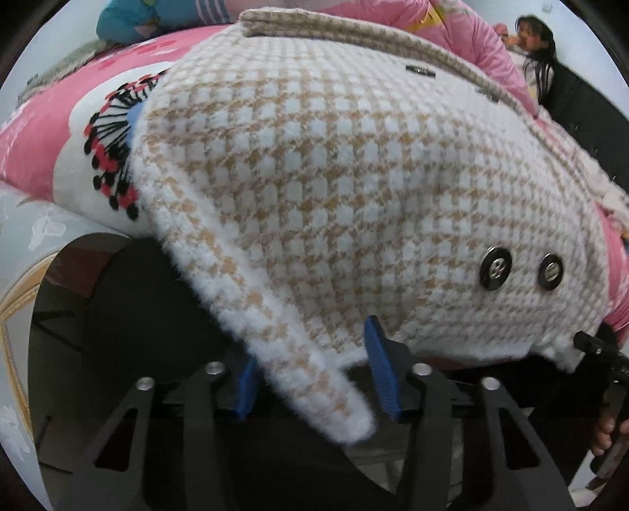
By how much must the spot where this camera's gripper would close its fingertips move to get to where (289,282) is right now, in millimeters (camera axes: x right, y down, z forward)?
(-12, -25, -14)

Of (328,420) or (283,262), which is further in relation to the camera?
(283,262)

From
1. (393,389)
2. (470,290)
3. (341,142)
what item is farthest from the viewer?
(470,290)

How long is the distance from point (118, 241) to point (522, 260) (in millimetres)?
246

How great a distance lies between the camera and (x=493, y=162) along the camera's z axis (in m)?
0.097

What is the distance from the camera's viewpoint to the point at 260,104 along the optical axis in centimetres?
8.7

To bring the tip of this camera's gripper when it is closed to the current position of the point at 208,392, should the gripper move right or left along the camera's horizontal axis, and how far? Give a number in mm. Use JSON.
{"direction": "left", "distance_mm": 34}

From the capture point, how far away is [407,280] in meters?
0.116

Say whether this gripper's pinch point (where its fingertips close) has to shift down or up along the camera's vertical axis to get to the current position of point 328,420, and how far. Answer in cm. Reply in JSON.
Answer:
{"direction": "down", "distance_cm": 3.2}

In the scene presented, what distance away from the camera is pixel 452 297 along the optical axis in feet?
0.382

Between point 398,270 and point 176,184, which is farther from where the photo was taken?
point 398,270

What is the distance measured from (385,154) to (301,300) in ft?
0.269

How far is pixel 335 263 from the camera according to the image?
112 millimetres

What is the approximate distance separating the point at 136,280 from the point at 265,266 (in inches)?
2.91

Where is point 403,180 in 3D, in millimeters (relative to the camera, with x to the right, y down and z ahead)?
(40, -37, 100)

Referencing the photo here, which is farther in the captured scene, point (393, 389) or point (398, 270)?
point (398, 270)

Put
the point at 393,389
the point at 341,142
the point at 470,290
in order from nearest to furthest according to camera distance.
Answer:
1. the point at 393,389
2. the point at 341,142
3. the point at 470,290

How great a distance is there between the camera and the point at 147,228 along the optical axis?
4.54 inches

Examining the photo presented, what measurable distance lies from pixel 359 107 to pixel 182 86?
0.280ft

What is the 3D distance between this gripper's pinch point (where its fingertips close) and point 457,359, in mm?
113

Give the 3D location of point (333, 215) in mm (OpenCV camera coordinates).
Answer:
(8, -20, 102)

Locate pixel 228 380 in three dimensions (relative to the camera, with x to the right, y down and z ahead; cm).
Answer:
(-3.0, 4.1, 7.3)

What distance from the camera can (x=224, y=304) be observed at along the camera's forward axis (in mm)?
84

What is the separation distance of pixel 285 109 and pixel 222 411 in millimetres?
118

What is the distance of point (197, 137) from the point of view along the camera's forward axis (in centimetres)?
8.5

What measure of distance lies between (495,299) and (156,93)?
0.721 ft

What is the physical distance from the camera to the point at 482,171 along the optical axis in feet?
0.323
